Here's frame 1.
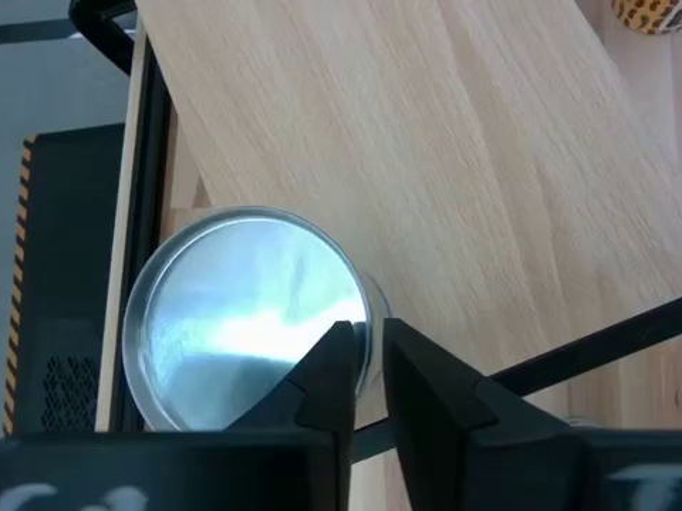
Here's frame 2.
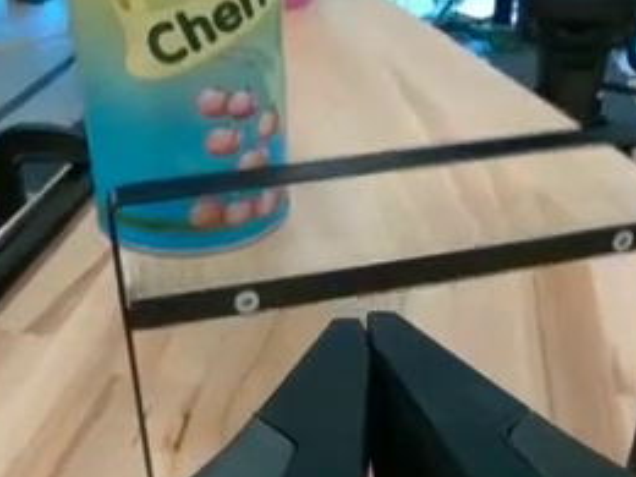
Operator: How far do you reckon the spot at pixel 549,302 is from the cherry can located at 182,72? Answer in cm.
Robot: approximately 32.7 cm
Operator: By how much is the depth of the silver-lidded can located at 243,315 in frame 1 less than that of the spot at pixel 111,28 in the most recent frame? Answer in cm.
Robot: 9.1 cm
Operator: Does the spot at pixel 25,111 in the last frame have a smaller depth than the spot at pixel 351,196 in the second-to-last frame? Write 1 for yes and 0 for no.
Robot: 0
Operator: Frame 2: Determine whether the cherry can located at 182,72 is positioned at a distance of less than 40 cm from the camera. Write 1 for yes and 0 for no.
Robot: 1
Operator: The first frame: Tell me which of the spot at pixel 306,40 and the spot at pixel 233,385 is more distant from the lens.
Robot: the spot at pixel 306,40
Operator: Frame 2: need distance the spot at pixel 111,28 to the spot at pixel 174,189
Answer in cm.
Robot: approximately 4.9 cm
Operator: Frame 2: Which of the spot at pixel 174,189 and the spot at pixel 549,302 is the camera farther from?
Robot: the spot at pixel 549,302
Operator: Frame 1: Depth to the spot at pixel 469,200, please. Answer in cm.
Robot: approximately 21.3 cm
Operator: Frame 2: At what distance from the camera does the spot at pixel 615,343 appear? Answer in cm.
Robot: approximately 44.9 cm
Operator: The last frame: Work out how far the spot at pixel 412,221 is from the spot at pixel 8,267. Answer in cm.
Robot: approximately 31.6 cm
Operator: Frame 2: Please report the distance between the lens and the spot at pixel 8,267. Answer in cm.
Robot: approximately 49.2 cm
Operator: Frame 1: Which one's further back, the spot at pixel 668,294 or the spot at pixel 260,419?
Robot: the spot at pixel 668,294
